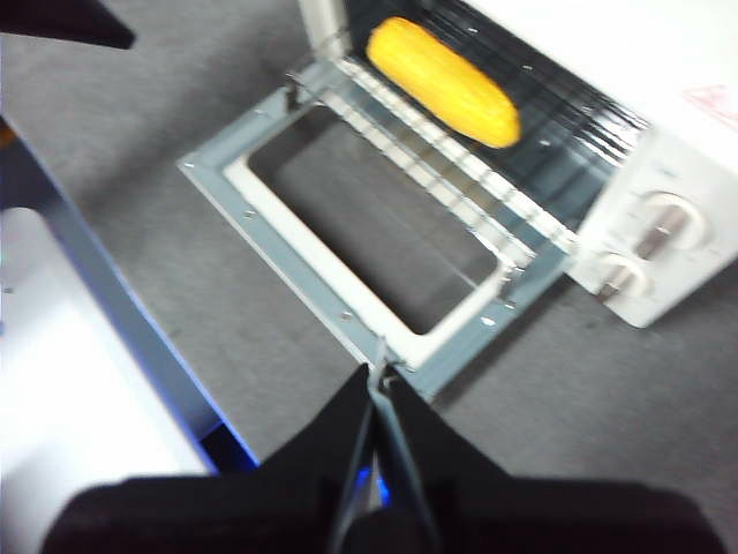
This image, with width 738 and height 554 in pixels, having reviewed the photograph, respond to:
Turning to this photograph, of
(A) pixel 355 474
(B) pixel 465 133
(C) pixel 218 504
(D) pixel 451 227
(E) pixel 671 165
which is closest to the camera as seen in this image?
(C) pixel 218 504

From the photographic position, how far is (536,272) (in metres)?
0.404

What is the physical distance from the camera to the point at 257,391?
40.6 cm

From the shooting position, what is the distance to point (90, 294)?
17.79 inches

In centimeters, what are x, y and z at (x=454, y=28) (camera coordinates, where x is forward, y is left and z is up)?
(49.8, -7.3, 23.6)

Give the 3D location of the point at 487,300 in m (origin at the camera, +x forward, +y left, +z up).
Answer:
(0.395, -0.083, -0.019)

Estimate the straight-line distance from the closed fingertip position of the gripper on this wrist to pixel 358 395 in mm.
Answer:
26

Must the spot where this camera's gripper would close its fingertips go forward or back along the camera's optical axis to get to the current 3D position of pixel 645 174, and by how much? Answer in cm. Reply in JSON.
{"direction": "forward", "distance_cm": 12.2}

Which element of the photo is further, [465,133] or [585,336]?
[585,336]

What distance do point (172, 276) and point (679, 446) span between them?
1.359 ft

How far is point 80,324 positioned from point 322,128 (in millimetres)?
275

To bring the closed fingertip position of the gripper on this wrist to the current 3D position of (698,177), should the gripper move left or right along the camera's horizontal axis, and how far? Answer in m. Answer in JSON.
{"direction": "right", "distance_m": 0.142}

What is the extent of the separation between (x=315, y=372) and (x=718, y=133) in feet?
0.991

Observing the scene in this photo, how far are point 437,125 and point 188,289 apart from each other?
247 mm

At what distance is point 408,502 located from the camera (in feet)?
0.279

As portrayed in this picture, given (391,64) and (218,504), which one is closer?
(218,504)

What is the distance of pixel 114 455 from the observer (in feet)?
1.303

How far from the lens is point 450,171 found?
41.4cm

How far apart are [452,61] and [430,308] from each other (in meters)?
0.185

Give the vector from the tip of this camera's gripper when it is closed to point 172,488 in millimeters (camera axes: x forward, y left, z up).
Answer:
(-78, 22, 3)

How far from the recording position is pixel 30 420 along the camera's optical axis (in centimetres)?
41.3

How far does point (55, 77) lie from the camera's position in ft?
1.791

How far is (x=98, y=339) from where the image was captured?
17.14 inches

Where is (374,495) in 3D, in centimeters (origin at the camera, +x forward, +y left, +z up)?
(19.0, 0.1, -8.0)

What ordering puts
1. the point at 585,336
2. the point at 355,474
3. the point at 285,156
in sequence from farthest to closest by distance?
1. the point at 285,156
2. the point at 585,336
3. the point at 355,474

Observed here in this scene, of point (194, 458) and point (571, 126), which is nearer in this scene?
point (194, 458)

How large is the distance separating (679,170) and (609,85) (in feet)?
0.164
